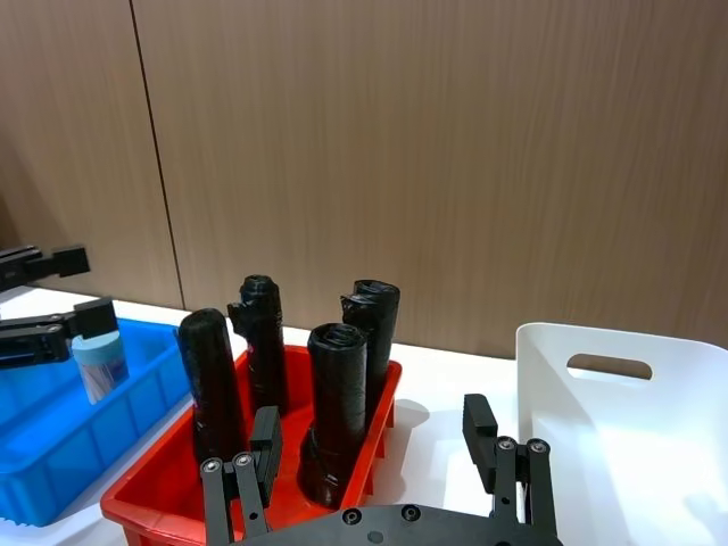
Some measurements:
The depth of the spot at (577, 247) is 53.8 cm.
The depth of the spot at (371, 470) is 38.6 cm.
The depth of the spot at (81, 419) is 39.7 cm.
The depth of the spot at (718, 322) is 51.9 cm.
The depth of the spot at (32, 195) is 77.7 cm.
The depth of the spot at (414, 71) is 52.4 cm.
